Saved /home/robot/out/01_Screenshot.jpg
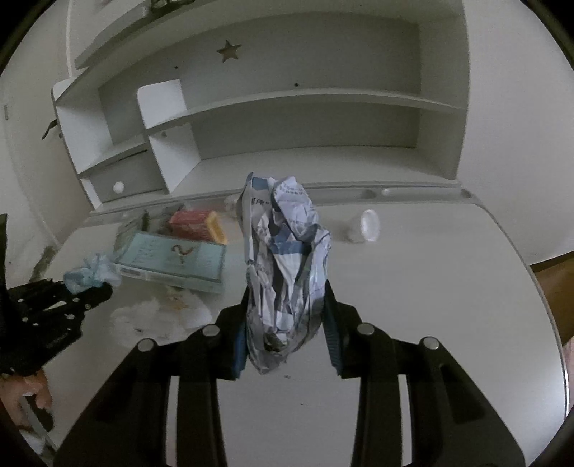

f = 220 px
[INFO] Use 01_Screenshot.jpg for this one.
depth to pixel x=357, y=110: 39.4 centimetres
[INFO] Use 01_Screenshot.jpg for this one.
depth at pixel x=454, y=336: 15.8 centimetres
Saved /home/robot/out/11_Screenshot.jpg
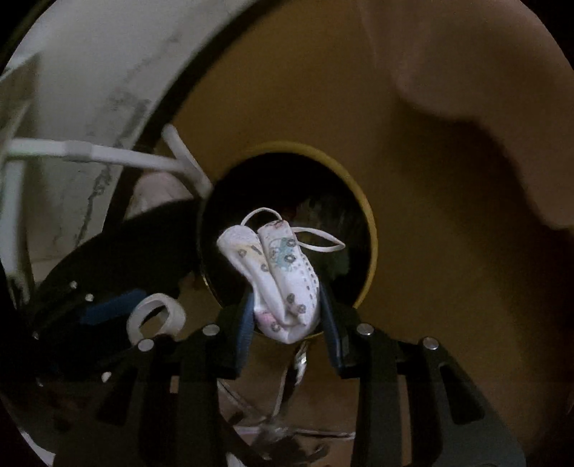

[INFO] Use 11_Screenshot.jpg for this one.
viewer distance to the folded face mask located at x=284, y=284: 9.8 centimetres
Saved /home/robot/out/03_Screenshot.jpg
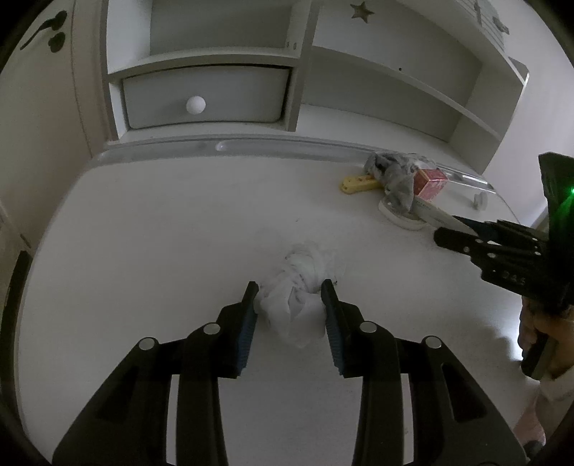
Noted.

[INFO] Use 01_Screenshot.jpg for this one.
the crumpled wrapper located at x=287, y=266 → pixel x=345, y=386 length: 13.3 centimetres
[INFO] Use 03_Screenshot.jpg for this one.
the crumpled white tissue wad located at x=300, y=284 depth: 11.6 centimetres
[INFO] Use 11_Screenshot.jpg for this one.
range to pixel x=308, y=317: 9.3 centimetres
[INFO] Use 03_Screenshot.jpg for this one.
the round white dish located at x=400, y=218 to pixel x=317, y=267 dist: 11.9 centimetres
